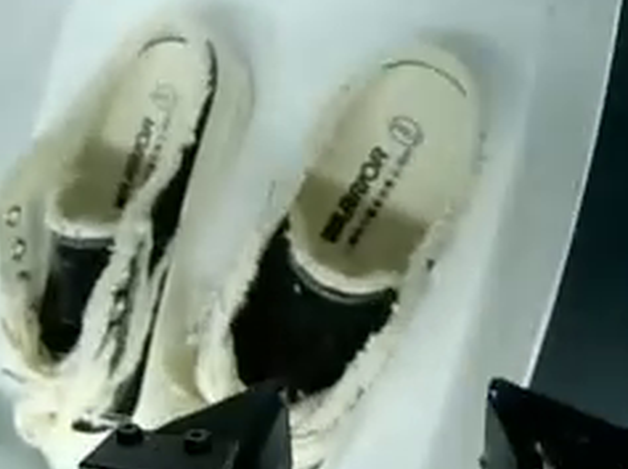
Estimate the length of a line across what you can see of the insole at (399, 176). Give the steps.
Physical size ≈ 6.4 cm
Edge pixels: (333, 133), (446, 208)
Size in the image = √((446 − 333)² + (208 − 133)²) = 136 px
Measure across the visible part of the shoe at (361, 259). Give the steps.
Physical size ≈ 6.9 cm
Edge pixels: (274, 208), (420, 293)
Size in the image = √((420 − 274)² + (293 − 208)²) = 169 px
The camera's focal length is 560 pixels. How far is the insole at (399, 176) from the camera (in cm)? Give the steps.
Distance = focal length × physical size / size in the image = 560 × 6.4 / 136 = 26.4 cm
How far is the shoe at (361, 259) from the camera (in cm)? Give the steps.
Distance = focal length × physical size / size in the image = 560 × 6.9 / 169 = 22.9 cm
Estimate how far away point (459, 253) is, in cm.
28.9
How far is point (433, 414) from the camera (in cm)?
28.8
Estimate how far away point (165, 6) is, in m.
0.300
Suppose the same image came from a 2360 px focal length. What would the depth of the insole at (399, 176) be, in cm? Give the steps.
Distance = focal length × physical size / size in the image = 2360 × 6.4 / 136 = 111.1 cm
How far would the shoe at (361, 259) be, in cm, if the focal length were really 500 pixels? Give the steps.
Distance = focal length × physical size / size in the image = 500 × 6.9 / 169 = 20.4 cm
